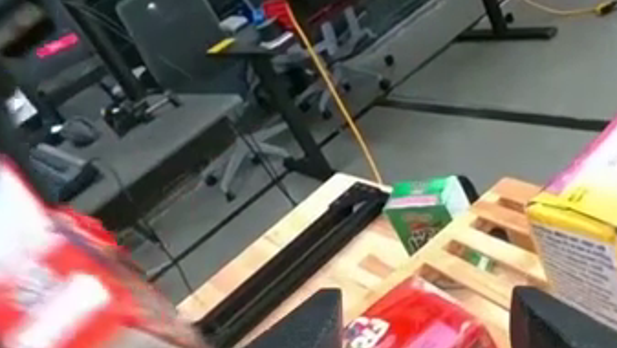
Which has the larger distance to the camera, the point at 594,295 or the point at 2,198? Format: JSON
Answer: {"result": "point at 2,198"}
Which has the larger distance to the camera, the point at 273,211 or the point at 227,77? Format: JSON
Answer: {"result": "point at 227,77"}
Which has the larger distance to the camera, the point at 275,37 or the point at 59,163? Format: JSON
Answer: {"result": "point at 275,37"}
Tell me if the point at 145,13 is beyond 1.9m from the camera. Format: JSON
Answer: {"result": true}
